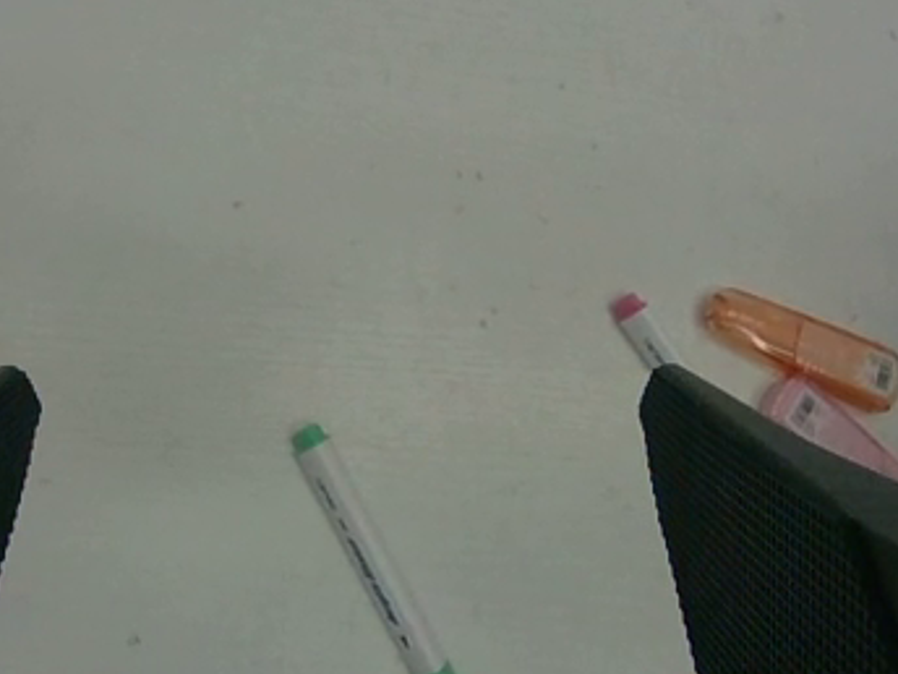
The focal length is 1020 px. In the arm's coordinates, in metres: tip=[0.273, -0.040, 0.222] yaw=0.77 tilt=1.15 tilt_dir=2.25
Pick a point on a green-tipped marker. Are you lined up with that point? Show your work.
Green-tipped marker: pixel (317, 453)
Where the gripper would land if it went straight down: (219, 517)
Offset right in the image: about 0.031 m
Offset up in the image: about 0.022 m
Image right, in the arm's axes = (cos(yaw), sin(yaw)) = (cos(0.77), sin(0.77)) = (0.718, 0.696)
Image up, in the arm's axes = (-sin(yaw), cos(yaw)) = (-0.696, 0.718)
Move = offset right * image right + offset up * image up = 0.031 * (0.718, 0.696) + 0.022 * (-0.696, 0.718) = (0.007, 0.037) m
Goal = tip + move = (0.273, -0.040) + (0.007, 0.037) = (0.280, -0.003) m
Distance to move = sqrt(0.007^2 + 0.037^2) = 0.038 m
Lined up (within 0.02 m)? 0.038 >= 0.02, so no
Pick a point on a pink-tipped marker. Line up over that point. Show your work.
Pink-tipped marker: pixel (630, 312)
Where the gripper would land if it went straight down: (219, 517)
Offset right in the image: about 0.152 m
Offset up in the image: about 0.079 m
Image right, in the arm's axes = (cos(yaw), sin(yaw)) = (cos(0.77), sin(0.77)) = (0.718, 0.696)
Image up, in the arm's axes = (-sin(yaw), cos(yaw)) = (-0.696, 0.718)
Move = offset right * image right + offset up * image up = 0.152 * (0.718, 0.696) + 0.079 * (-0.696, 0.718) = (0.054, 0.163) m
Goal = tip + move = (0.273, -0.040) + (0.054, 0.163) = (0.327, 0.123) m
Distance to move = sqrt(0.054^2 + 0.163^2) = 0.172 m
Lined up before the move (within 0.02 m)? 0.172 >= 0.02, so no
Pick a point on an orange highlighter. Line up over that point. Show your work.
Orange highlighter: pixel (849, 364)
Where the gripper would land if it went straight down: (219, 517)
Offset right in the image: about 0.242 m
Offset up in the image: about 0.061 m
Image right, in the arm's axes = (cos(yaw), sin(yaw)) = (cos(0.77), sin(0.77)) = (0.718, 0.696)
Image up, in the arm's axes = (-sin(yaw), cos(yaw)) = (-0.696, 0.718)
Move = offset right * image right + offset up * image up = 0.242 * (0.718, 0.696) + 0.061 * (-0.696, 0.718) = (0.131, 0.212) m
Goal = tip + move = (0.273, -0.040) + (0.131, 0.212) = (0.404, 0.172) m
Distance to move = sqrt(0.131^2 + 0.212^2) = 0.249 m
Lined up before the move (within 0.02 m)? 0.249 >= 0.02, so no
